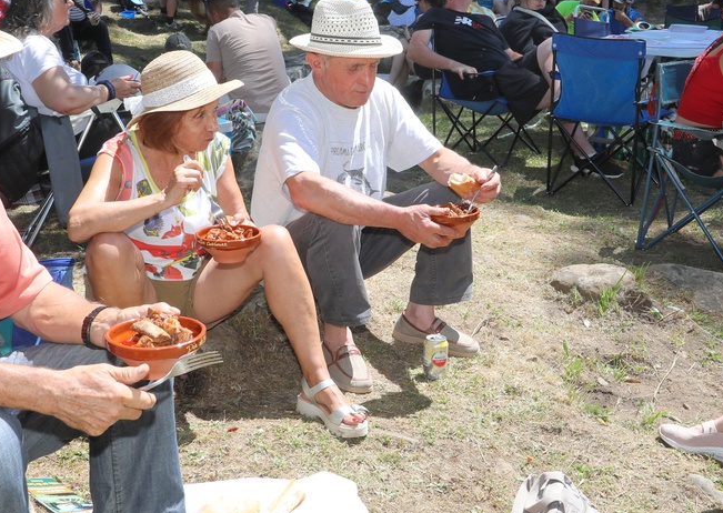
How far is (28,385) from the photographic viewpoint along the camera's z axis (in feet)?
6.31

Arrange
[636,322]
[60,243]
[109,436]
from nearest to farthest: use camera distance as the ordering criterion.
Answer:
[109,436] → [636,322] → [60,243]

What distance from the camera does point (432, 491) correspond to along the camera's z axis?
10.3ft

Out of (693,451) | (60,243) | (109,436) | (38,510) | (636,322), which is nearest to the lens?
(109,436)

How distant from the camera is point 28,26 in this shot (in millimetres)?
5093

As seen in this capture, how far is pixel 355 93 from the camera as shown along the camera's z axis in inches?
146

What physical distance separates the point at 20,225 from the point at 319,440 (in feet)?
10.1

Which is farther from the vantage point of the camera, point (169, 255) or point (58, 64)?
point (58, 64)

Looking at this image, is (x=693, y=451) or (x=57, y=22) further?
(x=57, y=22)

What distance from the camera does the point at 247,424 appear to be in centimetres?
350

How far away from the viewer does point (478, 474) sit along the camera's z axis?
3.27 m

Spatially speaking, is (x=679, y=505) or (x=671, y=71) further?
(x=671, y=71)

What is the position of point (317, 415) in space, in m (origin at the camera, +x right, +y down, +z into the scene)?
(-0.15, 0.55, 3.51)

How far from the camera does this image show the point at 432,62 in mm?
7365

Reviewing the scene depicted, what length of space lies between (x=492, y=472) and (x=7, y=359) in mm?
1609

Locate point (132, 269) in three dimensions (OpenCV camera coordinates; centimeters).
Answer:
(-72, 4, 321)

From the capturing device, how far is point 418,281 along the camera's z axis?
3.99m

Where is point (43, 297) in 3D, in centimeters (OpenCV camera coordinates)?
(-76, 10, 244)

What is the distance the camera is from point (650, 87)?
6.87 m

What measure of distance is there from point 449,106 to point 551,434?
582 centimetres

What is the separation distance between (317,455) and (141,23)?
31.6 ft

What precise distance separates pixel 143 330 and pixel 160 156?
1.33 m

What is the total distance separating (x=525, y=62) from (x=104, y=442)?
594 cm
